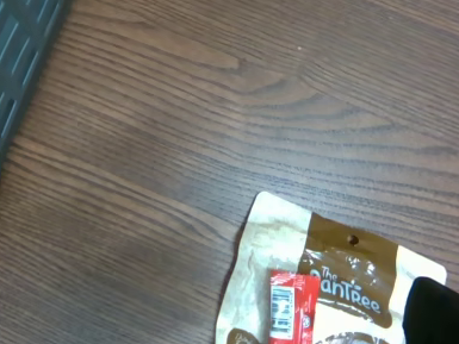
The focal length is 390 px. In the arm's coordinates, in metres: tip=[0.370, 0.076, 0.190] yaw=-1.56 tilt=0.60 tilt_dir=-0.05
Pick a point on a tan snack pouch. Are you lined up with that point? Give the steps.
Tan snack pouch: at (293, 241)
Where the gripper would land if lowered straight down: (180, 245)
Offset right in the image ~ 0.081 m
Offset up in the image ~ 0.004 m
Image right, in the arm's axes = (cos(yaw), sin(yaw)) = (cos(-1.56), sin(-1.56)) = (0.011, -1.000)
Image up, in the arm's axes = (-sin(yaw), cos(yaw)) = (1.000, 0.011)
Move = offset right * image right + offset up * image up = 0.081 * (0.011, -1.000) + 0.004 * (1.000, 0.011) = (0.005, -0.081) m
Goal = tip + move = (0.370, 0.076) + (0.005, -0.081) = (0.375, -0.005) m
Distance to move = sqrt(0.005**2 + (-0.081)**2) = 0.081 m
Lined up (within 0.02 m)? 0.081 >= 0.02, so no
